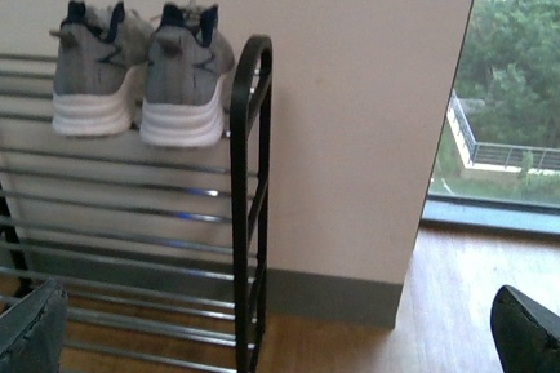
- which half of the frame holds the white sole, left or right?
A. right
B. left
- B
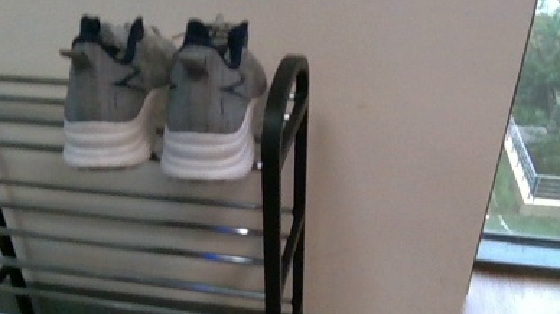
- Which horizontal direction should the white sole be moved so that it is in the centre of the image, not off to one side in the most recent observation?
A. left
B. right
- B
